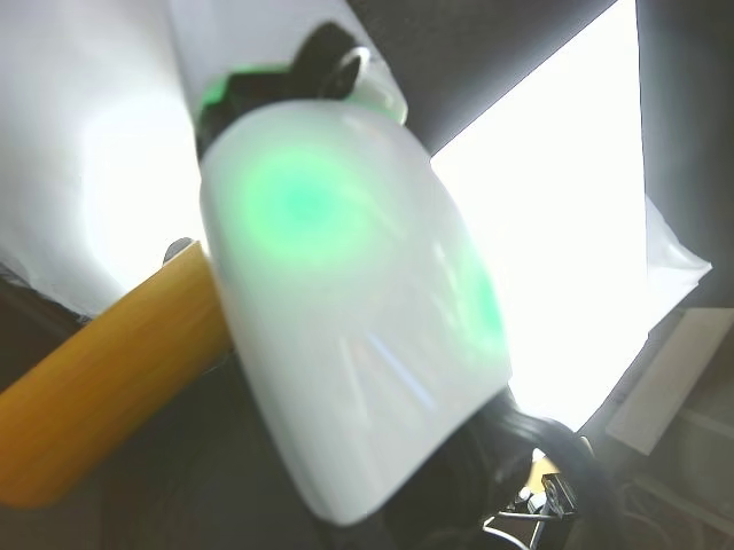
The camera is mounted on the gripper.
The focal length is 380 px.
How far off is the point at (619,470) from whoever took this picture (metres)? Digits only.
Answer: 1.94
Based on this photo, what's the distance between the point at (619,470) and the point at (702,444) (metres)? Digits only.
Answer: 0.41
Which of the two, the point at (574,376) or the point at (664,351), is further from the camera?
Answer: point at (664,351)
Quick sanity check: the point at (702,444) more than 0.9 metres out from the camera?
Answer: Yes.
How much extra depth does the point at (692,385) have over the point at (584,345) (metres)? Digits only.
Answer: 1.30
